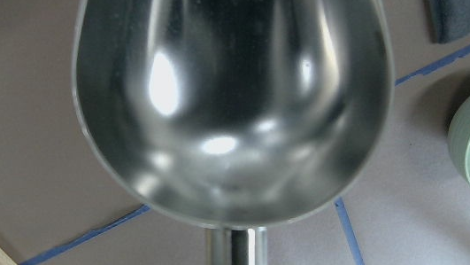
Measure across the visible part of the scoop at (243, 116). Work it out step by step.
True size ≈ 10.2 cm
Edges: (79, 116), (384, 116)
Size in pixels = 384 - 79 = 305 px
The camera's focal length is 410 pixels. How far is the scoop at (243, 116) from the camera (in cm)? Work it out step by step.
Depth = focal length × true size / size in pixels = 410 × 10.2 / 305 = 13.7 cm
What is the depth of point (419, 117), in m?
0.453
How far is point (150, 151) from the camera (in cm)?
13.3
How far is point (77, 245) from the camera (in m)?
0.426
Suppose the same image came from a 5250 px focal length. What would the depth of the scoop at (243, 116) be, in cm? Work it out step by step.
Depth = focal length × true size / size in pixels = 5250 × 10.2 / 305 = 175.6 cm
